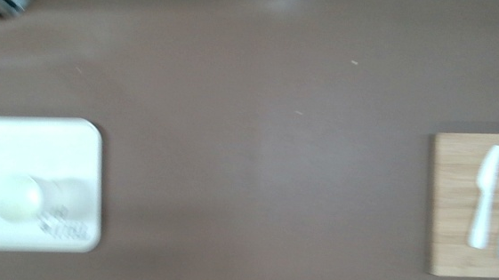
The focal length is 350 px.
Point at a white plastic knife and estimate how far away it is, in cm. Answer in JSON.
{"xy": [487, 176], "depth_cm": 56.2}
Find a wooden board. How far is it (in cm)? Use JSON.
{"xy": [459, 152], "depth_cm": 56.4}
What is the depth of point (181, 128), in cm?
58.6
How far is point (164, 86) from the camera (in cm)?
58.6
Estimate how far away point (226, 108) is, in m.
0.585
